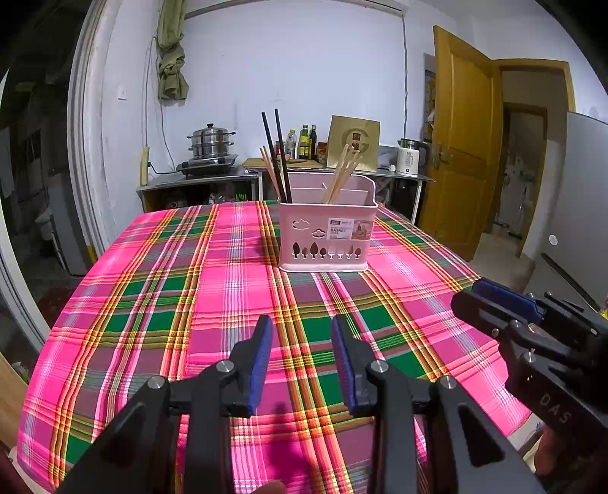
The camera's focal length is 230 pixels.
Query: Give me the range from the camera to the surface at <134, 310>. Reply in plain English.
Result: The distance between the lens and the surface at <134, 310> is 262 millimetres.
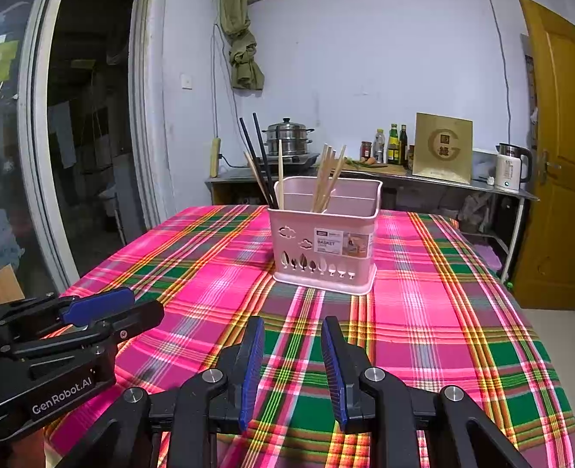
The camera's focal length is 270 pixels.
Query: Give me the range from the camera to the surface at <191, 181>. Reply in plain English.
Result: The distance between the lens and the surface at <191, 181> is 1363 millimetres.
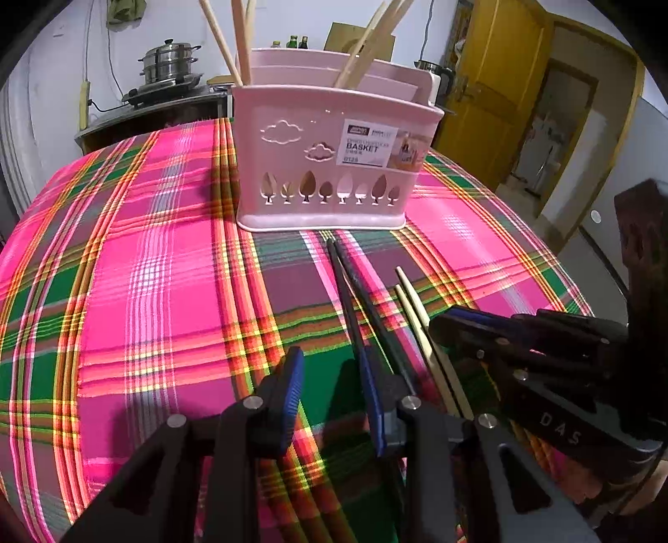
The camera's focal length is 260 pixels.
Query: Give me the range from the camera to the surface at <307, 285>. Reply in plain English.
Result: The distance between the lens and the surface at <307, 285> is 161 millimetres.
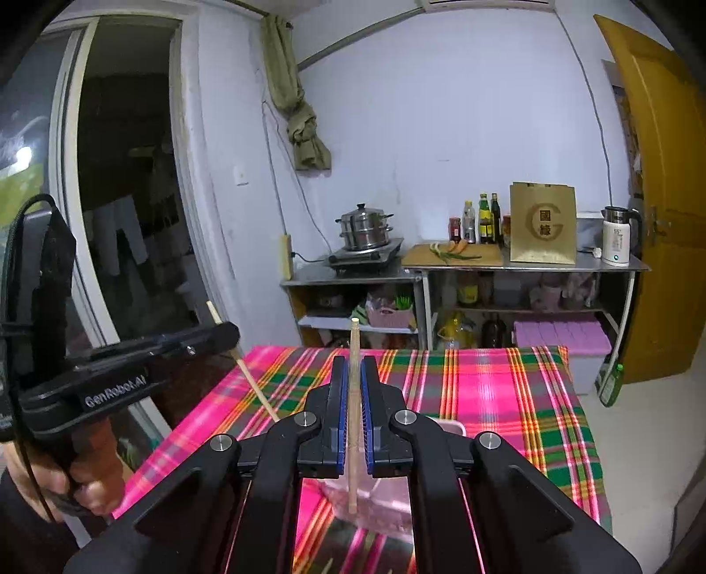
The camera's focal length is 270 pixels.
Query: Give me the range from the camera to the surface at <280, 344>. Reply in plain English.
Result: The distance between the lens and the surface at <280, 344> is 1434 millimetres.
